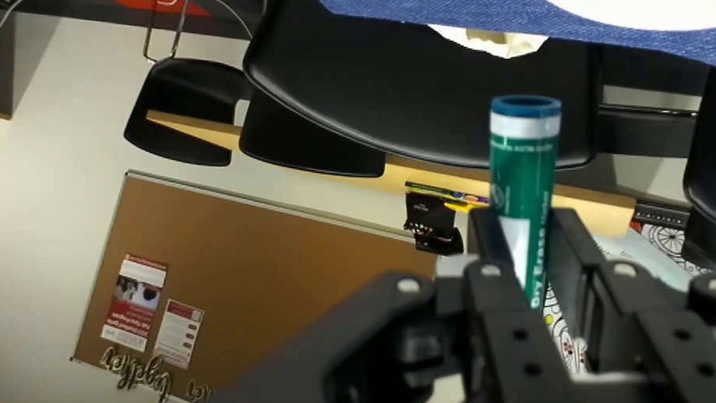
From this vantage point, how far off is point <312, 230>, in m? Around 2.705 m.
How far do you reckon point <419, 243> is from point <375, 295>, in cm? Around 213.4 cm.
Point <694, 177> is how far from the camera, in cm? Around 79.5 cm.
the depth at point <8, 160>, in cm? Around 331.8 cm.
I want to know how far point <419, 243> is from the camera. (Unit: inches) Around 87.9 in.
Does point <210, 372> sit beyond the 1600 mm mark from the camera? Yep.
